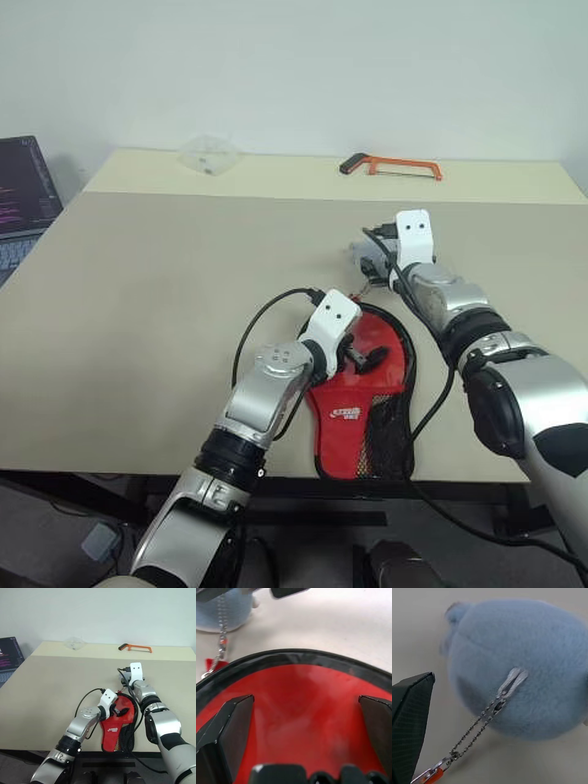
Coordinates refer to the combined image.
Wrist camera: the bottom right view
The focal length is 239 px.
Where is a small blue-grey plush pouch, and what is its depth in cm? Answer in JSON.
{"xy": [522, 665], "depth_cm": 9.7}
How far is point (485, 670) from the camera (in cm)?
10.0
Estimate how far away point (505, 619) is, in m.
0.105
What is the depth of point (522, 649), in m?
0.098
